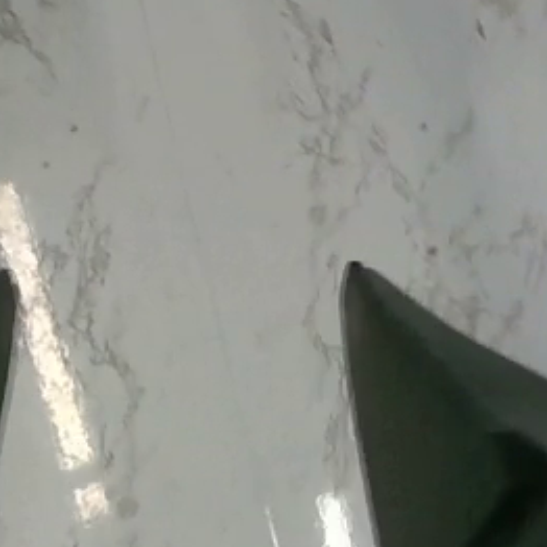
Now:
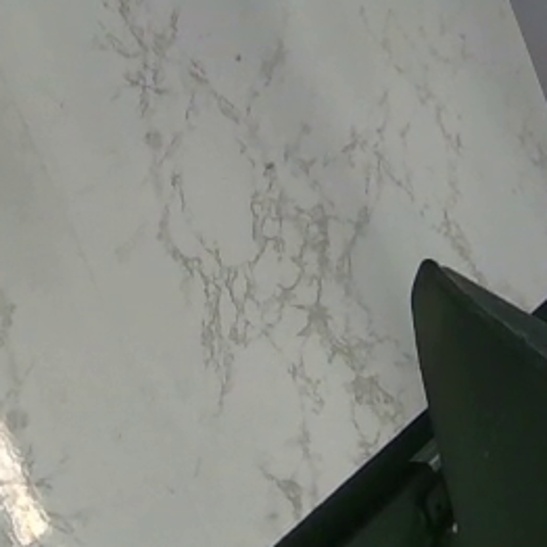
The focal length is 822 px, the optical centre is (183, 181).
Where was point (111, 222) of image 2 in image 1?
[258, 304]
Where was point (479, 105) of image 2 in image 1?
out of view
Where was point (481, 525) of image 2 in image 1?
on the gripper
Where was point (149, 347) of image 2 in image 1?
[271, 439]
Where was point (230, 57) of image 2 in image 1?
[415, 125]
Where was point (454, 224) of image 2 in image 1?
out of view
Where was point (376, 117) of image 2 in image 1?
out of view
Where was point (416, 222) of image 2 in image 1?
out of view
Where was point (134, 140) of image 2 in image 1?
[297, 215]
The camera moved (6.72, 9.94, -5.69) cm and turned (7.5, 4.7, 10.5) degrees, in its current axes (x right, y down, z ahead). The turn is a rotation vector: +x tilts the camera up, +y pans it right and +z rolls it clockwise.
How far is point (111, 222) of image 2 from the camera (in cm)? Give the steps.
Match in image 1: (258, 304)
Lens distortion: small
Without the rotation = (258, 304) rotated by (-7.5, -4.7, -10.5) degrees = (223, 405)
Shift in y = 405 - 222 = 183 px
Pixels from centre = 405 - 181 = 224 px
Depth = (focal length · move down - pixels from centre · move ahead) / shift = (822 · 9.94 - 224 · (-5.69)) / 183 = (8170.68 - (-1274.56)) / 183 = 9445.24 / 183 = 51.6 cm
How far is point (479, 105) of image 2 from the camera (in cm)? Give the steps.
Match in image 1: out of view, so can't triangulate
Estimated depth ≈ 73.3 cm
